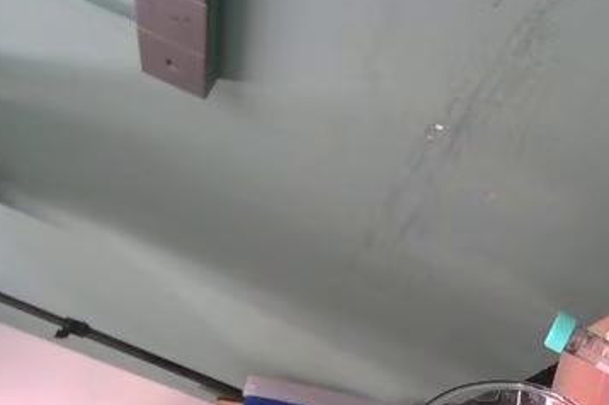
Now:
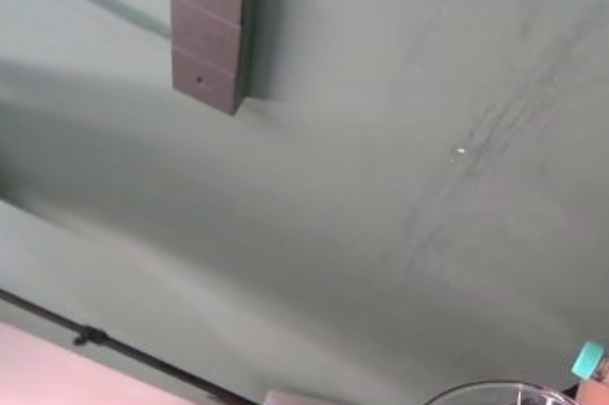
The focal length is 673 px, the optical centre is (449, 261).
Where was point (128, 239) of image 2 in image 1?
[108, 229]
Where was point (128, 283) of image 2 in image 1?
[112, 274]
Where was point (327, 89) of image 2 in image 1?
[299, 68]
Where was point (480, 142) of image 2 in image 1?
[457, 117]
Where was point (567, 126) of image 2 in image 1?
[544, 98]
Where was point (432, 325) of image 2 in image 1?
[419, 307]
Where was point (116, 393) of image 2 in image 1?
[107, 386]
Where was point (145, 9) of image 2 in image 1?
out of view
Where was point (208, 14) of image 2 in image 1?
out of view
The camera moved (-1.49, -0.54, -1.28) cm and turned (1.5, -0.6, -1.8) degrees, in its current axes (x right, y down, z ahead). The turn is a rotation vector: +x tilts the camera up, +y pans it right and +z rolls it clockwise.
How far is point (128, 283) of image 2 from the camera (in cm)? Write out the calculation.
Same point in image 1: (112, 274)
Lens distortion: small
Without the rotation = (112, 274) rotated by (-1.5, 0.6, 1.8) degrees = (120, 281)
Parallax in x = 120 - 128 = -8 px, too small to triangulate
Depth by eye ~ 169.1 cm
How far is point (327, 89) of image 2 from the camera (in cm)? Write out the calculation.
Same point in image 1: (299, 68)
Lens distortion: small
Without the rotation = (299, 68) rotated by (-1.5, 0.6, 1.8) degrees = (313, 83)
Parallax in x = 313 - 327 = -14 px
Pixels from centre = 313 - 449 = -136 px
Depth = (focal length * move right - pixels from centre * move ahead) / parallax = (673 * (-1.49) - (-136) * (-1.28)) / (-14) = (-1002.77 - 174.08) / (-14) = -1176.85 / (-14) = 84.1 cm
